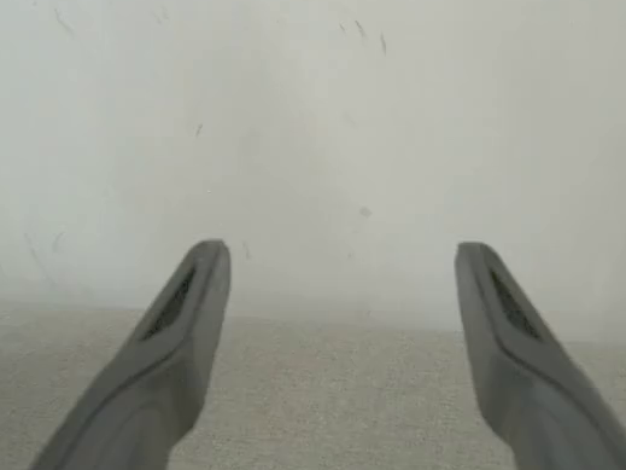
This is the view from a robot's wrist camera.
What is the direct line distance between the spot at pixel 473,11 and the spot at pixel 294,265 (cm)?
approximately 29.0 cm
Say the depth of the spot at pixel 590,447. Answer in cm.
approximately 7.0 cm
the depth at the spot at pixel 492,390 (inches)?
approximately 3.4 in
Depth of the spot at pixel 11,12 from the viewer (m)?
approximately 0.551 m
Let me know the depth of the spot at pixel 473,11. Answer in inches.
approximately 17.2 in
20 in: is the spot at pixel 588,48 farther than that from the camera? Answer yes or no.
no
